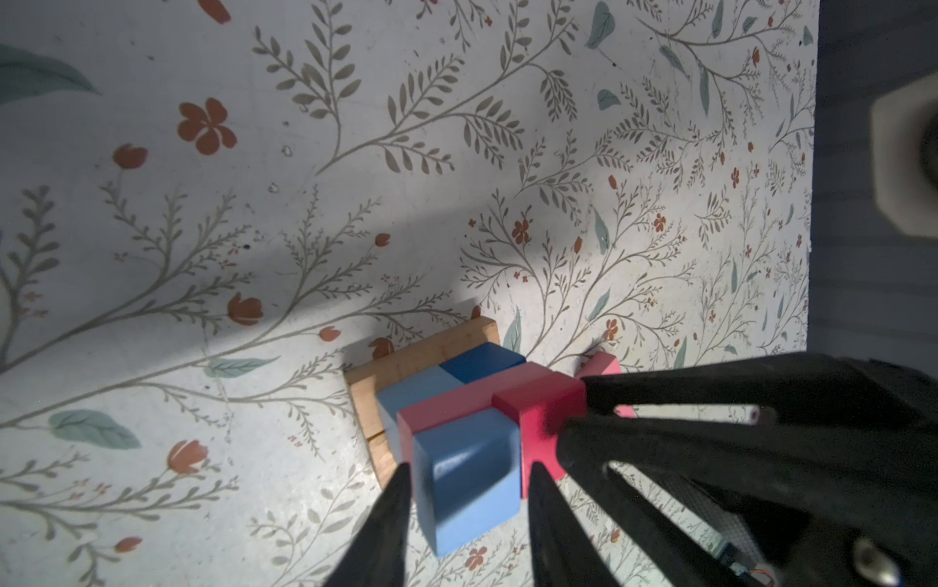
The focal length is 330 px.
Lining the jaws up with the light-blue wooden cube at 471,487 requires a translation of 0.001 m to the right and 0.002 m down.
